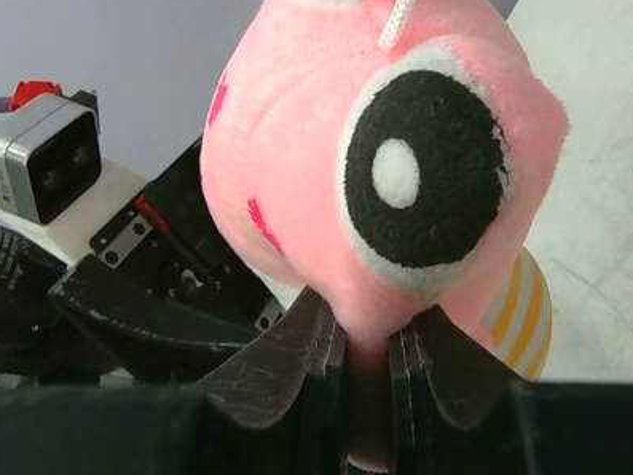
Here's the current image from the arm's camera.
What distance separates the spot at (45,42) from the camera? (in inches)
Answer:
23.1 in.
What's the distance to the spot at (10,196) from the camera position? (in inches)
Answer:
10.7 in.
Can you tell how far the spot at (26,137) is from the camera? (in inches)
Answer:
10.1 in.
